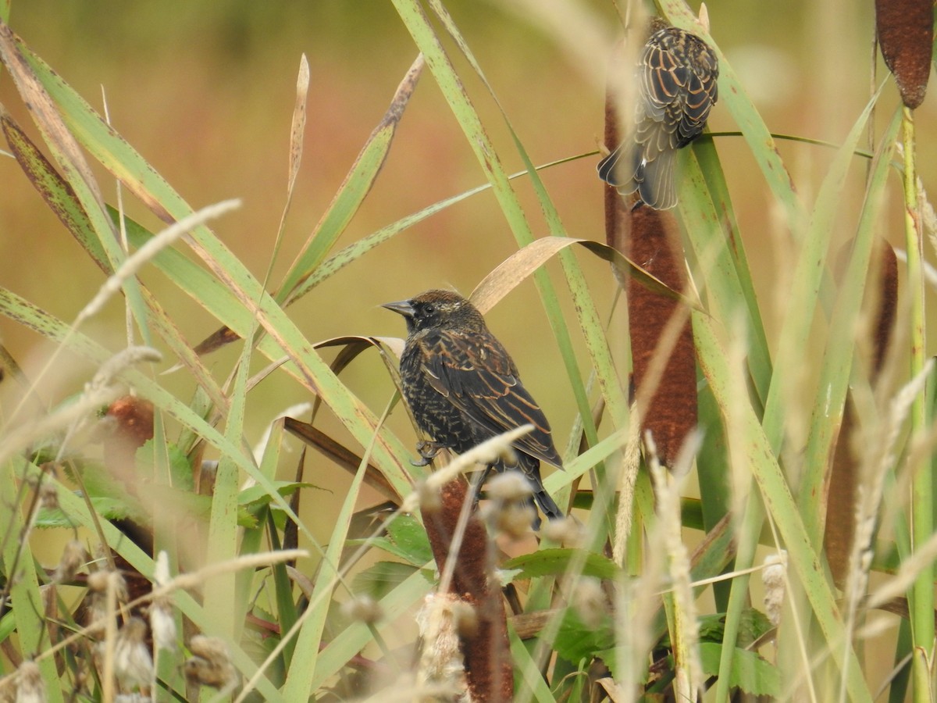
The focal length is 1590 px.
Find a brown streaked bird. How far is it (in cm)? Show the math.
Pixel: (469, 386)
Opposite edges: (407, 300), (561, 515)
Size in pixels = √((561 − 407)² + (515 − 300)²) = 264 px
Real size ≈ 19.2 cm
Depth = focal length × real size ÷ size in pixels = 1590 × 19.2 ÷ 264 = 115.6 cm
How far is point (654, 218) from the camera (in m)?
0.856
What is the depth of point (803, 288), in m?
0.808
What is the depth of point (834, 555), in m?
0.832
